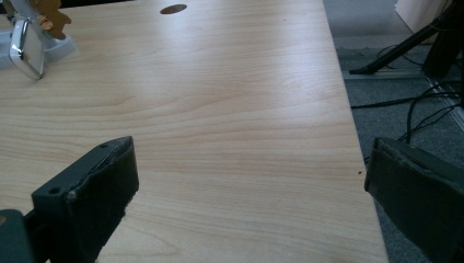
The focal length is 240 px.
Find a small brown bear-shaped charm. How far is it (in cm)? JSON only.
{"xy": [54, 19], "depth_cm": 32.6}
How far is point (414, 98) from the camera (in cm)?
114.3
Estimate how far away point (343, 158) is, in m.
0.15
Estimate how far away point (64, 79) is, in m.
0.29
